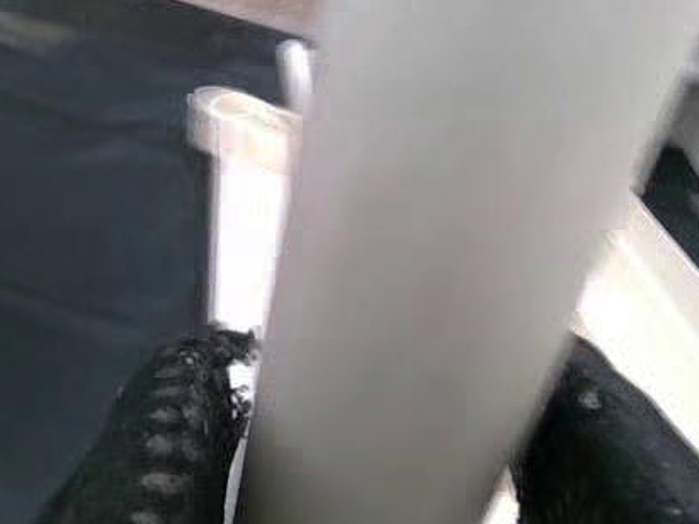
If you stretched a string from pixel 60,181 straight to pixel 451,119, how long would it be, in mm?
It's about 441 mm.
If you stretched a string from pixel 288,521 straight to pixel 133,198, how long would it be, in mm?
It's about 410 mm.
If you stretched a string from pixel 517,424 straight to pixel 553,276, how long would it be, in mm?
It's about 18 mm.
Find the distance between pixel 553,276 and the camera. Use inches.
The camera is 2.5 in from pixel 553,276.
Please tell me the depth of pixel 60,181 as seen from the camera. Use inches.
Close to 17.7 in.
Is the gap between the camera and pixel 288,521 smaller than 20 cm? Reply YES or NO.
YES
